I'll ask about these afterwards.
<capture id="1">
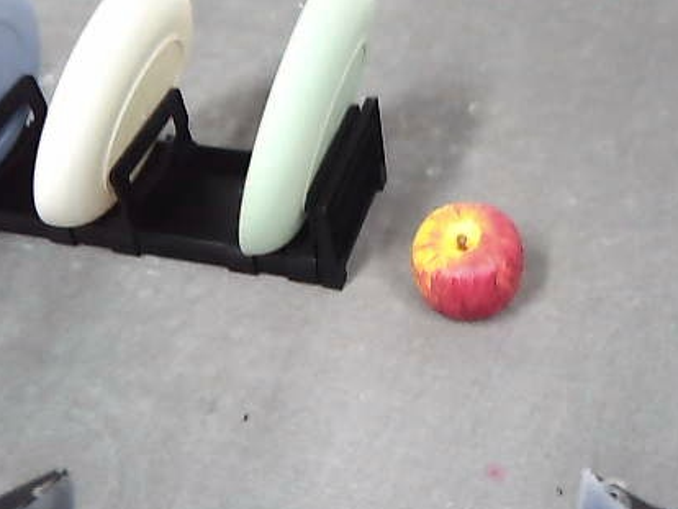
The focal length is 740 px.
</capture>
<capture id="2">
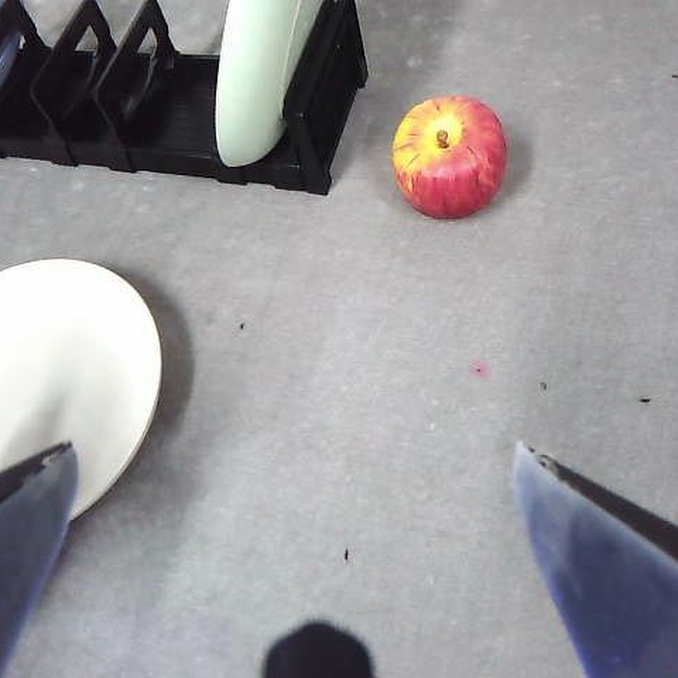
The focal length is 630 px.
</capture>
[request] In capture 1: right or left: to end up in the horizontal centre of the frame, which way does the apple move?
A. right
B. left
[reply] B.
